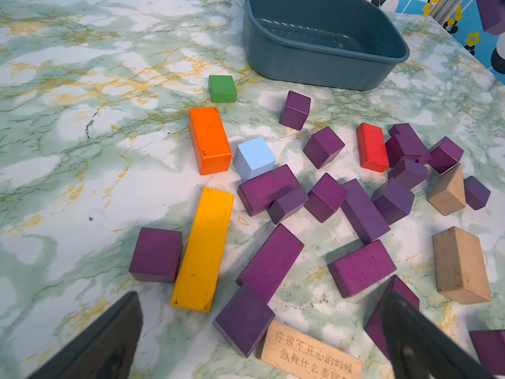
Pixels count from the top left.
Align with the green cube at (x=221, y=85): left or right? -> Left.
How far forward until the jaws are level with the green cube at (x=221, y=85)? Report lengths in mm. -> 248 mm.
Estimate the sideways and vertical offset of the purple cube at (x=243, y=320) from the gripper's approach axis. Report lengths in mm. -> Left: 9 mm, down: 79 mm.
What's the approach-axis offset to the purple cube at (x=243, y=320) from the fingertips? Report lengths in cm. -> 4.4 cm.
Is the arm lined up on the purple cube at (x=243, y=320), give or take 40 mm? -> No.
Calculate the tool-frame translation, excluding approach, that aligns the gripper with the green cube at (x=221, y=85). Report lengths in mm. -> Left: 43 mm, up: 33 mm.
